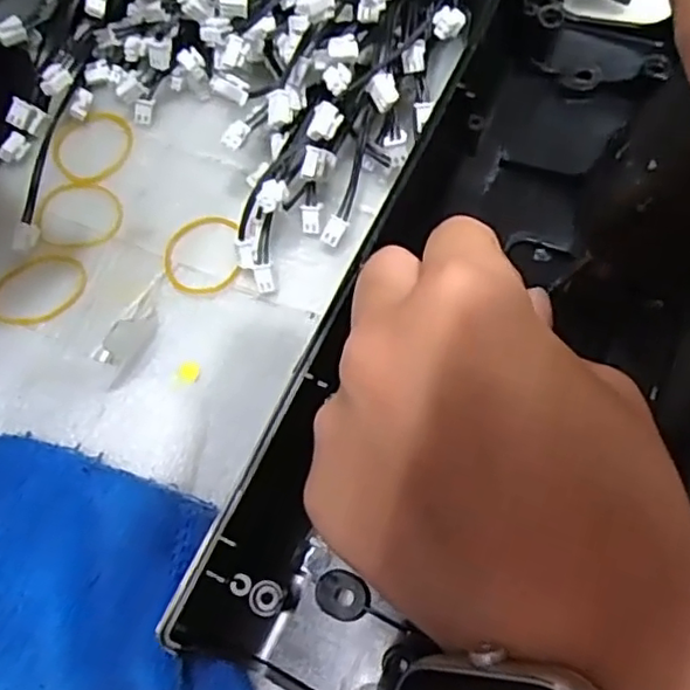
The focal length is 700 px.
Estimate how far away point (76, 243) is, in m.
0.247
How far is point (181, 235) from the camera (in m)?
0.241
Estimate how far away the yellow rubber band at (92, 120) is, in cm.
25.9
